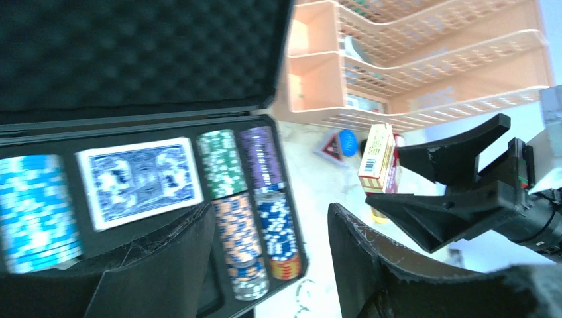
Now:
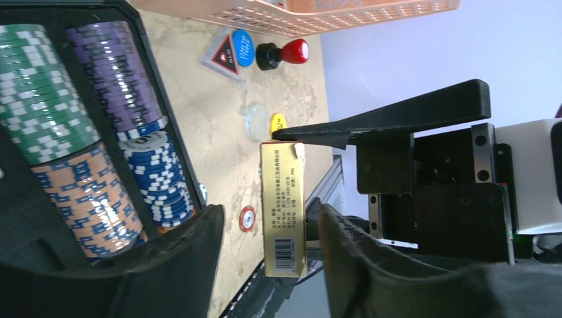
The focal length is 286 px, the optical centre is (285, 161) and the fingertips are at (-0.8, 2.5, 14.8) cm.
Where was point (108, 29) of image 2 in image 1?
[259, 130]
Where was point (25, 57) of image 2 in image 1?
[222, 144]
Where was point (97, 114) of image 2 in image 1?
[247, 176]
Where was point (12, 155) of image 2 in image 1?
[206, 192]
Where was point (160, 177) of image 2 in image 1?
[276, 222]
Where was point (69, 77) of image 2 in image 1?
[238, 154]
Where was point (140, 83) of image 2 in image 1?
[272, 159]
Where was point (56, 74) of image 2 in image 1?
[233, 152]
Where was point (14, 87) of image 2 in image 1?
[215, 158]
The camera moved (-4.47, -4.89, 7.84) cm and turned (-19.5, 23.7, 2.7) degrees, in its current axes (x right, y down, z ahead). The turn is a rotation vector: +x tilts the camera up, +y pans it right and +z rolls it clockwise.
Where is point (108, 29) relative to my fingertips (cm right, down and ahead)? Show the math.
Same point in image 1: (259, 130)
Lens distortion: small
Without the rotation = (259, 130) rotated by (19.5, -23.7, -2.7) degrees = (110, 14)
Shift in y = 14 - 29 = -15 px
Pixels from centre = 14 - 161 = -147 px
Depth = (focal length * move down - pixels from centre * move ahead) / shift = (286 * (-4.89) - (-147) * 7.84) / (-15) = (-1398.54 - (-1152.48)) / (-15) = -246.06 / (-15) = 16.4 cm
Right of the camera ~ -10.3 cm
Down from the camera ~ -7.7 cm
Offset = (right, down, depth) - fingertips = (-10.3, -7.7, 16.4) - (-0.8, 2.5, 14.8) = (-9.5, -10.2, 1.6) cm
Between the fingers? no
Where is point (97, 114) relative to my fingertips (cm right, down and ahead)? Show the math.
Same point in image 1: (247, 176)
Lens distortion: small
Without the rotation = (247, 176) rotated by (19.5, -23.7, -2.7) degrees = (103, 74)
Shift in y = 74 - 114 = -40 px
Pixels from centre = 74 - 161 = -87 px
Depth = (focal length * move down - pixels from centre * move ahead) / shift = (286 * (-4.89) - (-87) * 7.84) / (-40) = (-1398.54 - (-682.08)) / (-40) = -716.46 / (-40) = 17.9 cm
Right of the camera = (x - centre x) * depth / focal length = (97 - 285) * 17.9 / 286 = -11.8 cm
Down from the camera = (y - centre y) * depth / focal length = (114 - 161) * 17.9 / 286 = -2.9 cm
Offset = (right, down, depth) - fingertips = (-11.8, -2.9, 17.9) - (-0.8, 2.5, 14.8) = (-11.0, -5.4, 3.1) cm
Between the fingers? no
